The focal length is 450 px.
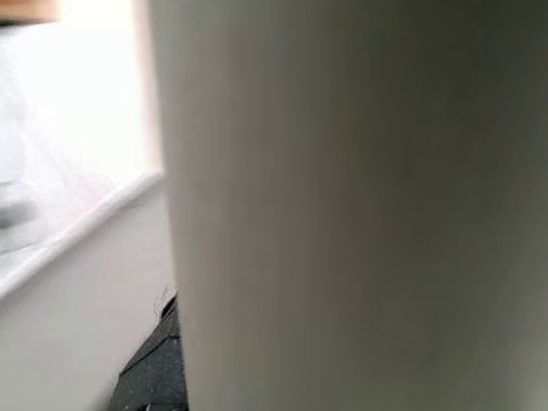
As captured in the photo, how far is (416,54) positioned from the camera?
1.65 inches

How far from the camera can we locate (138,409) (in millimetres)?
61

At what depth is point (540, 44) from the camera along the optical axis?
4.2 centimetres

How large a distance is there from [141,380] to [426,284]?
0.044 meters

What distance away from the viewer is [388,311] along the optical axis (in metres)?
0.047

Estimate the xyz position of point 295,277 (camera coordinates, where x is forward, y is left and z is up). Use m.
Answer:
(0.048, -0.002, -0.008)

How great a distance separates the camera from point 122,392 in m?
0.064

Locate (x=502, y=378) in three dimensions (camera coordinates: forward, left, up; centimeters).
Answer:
(5.3, -2.8, -2.1)

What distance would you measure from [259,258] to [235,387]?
2.0 centimetres

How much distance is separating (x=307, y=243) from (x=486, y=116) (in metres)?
0.021

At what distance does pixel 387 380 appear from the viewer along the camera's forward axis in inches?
2.02

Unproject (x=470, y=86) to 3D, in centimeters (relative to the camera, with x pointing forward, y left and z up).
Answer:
(4.2, -1.8, 1.1)

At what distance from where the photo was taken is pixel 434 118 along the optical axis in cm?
4.2

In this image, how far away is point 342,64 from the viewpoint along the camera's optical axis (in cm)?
4.3

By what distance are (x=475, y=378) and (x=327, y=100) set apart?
0.120ft

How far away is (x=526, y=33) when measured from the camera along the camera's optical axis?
0.138 feet
